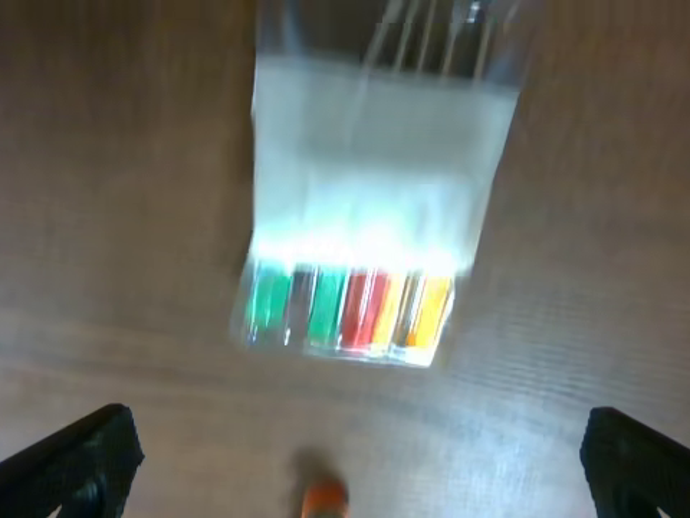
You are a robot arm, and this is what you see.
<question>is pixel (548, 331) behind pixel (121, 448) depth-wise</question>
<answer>yes</answer>
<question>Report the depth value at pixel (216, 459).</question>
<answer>18.6 centimetres</answer>
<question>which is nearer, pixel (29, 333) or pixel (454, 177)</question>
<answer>pixel (454, 177)</answer>
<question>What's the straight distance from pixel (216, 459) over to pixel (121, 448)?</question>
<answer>10.5 centimetres</answer>
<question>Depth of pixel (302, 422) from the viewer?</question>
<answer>18.0 centimetres</answer>
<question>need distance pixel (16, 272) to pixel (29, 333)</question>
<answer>2.4 centimetres</answer>
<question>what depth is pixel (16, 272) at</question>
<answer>17.1 centimetres</answer>
